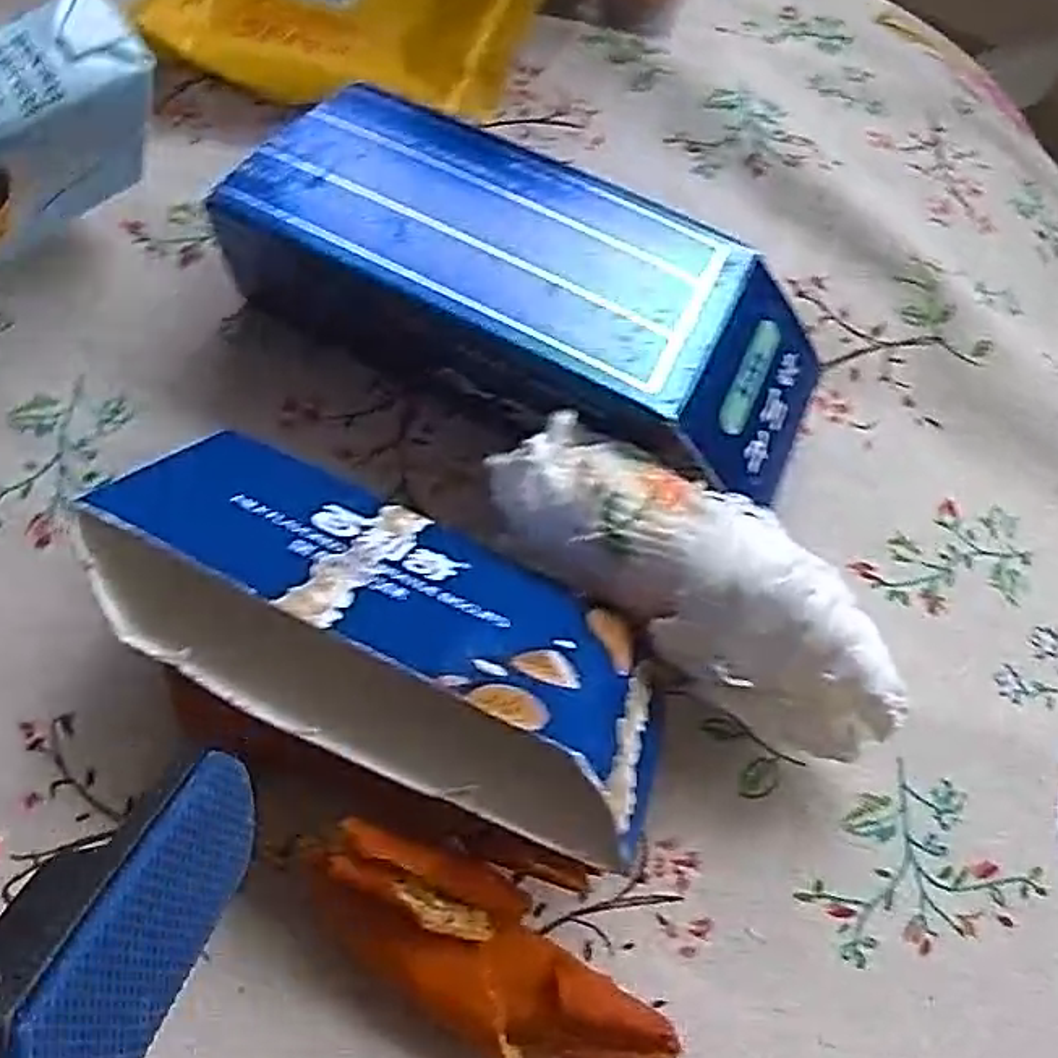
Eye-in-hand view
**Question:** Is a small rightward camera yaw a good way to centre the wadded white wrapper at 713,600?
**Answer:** Yes

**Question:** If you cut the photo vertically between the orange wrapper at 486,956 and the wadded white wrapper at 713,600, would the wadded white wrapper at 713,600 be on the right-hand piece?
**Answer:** Yes

